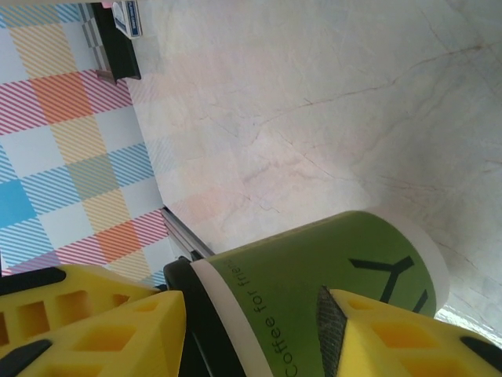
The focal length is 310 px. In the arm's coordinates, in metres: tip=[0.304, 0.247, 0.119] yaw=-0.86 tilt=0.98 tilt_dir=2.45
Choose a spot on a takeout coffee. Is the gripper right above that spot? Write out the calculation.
Takeout coffee: pixel (314, 259)
Where the gripper would land: (447, 187)
Offset right in the image ≈ -0.009 m
Offset up in the image ≈ -0.011 m
Image right, in the arm's axes = (cos(yaw), sin(yaw)) = (cos(-0.86), sin(-0.86)) = (0.652, -0.758)
Image up, in the arm's axes = (-sin(yaw), cos(yaw)) = (0.758, 0.652)
Move = offset right × image right + offset up × image up = -0.009 × (0.652, -0.758) + (-0.011) × (0.758, 0.652) = (-0.014, 0.000) m
New position = tip + move = (0.304, 0.247) + (-0.014, 0.000) = (0.290, 0.247) m
Length of the move = √((-0.014)² + 0.000²) = 0.014 m
Lined up (within 0.02 m)? 0.014 < 0.02, so yes
